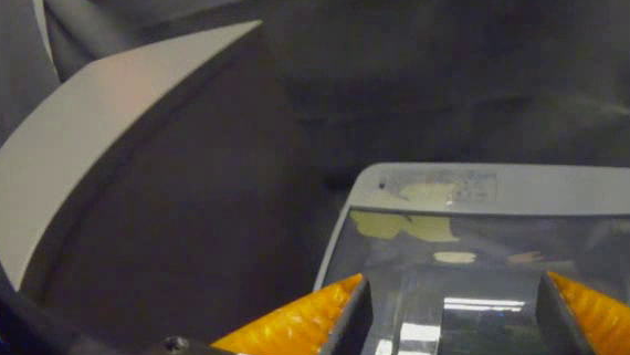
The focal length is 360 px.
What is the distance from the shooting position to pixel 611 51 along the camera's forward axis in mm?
436

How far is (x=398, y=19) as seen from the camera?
0.563 m

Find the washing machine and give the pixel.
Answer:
(517, 315)

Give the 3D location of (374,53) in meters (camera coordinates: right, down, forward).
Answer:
(0.101, -0.270, 0.640)

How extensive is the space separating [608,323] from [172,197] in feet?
0.825

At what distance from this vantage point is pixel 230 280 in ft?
0.952

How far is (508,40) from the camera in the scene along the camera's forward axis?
0.522m

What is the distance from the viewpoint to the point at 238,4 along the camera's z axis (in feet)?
2.063

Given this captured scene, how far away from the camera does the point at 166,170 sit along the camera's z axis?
0.229 m

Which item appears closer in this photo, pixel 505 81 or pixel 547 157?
pixel 505 81

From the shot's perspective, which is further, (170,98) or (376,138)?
(376,138)

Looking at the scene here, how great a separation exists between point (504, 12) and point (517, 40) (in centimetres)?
6.9

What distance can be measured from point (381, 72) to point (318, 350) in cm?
65.4

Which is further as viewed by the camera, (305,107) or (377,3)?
(305,107)

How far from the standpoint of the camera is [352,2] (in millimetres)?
559

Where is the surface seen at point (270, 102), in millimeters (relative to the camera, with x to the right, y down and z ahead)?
(-45, -76, 324)

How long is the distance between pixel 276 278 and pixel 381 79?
20.00 inches

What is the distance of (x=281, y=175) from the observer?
0.358m
